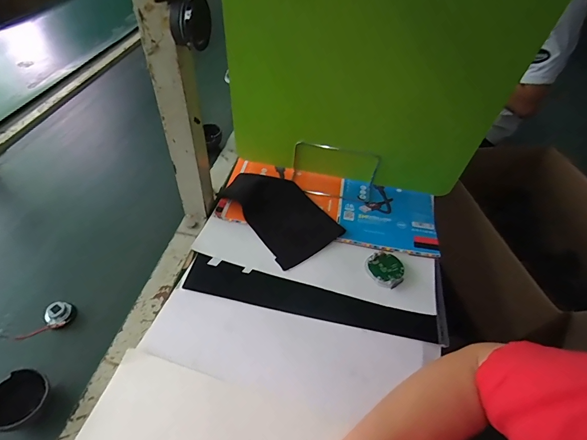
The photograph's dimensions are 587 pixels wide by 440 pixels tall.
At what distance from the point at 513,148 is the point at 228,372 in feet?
3.421

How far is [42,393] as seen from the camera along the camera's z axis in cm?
38.3

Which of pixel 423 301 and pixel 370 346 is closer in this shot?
pixel 370 346

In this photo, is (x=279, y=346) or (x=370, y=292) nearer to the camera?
(x=279, y=346)

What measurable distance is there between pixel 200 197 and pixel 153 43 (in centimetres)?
22.6

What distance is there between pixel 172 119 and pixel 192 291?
0.768 ft

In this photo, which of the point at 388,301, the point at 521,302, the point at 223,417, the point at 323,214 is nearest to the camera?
the point at 223,417

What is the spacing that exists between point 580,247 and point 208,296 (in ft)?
3.763

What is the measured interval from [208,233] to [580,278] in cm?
117.3

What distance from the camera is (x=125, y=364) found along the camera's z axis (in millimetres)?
415

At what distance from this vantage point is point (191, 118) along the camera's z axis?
1.493ft

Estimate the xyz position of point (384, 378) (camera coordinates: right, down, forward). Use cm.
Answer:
(11.0, 19.2, 42.5)

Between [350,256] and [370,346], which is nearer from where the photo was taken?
[370,346]

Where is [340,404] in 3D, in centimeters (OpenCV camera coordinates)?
(5.5, 21.5, 40.8)

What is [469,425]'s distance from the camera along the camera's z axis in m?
0.363

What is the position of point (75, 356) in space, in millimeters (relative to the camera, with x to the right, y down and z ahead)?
(-273, 171, 431)

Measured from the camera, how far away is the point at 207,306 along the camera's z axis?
47.0 cm

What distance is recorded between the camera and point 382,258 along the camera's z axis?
54.0 centimetres

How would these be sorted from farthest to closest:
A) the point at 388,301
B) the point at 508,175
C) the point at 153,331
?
the point at 508,175
the point at 388,301
the point at 153,331

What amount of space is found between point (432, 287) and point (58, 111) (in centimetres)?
82.6

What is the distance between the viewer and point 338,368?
1.419 feet

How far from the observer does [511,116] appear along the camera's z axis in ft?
3.412

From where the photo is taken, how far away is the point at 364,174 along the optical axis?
0.649 meters
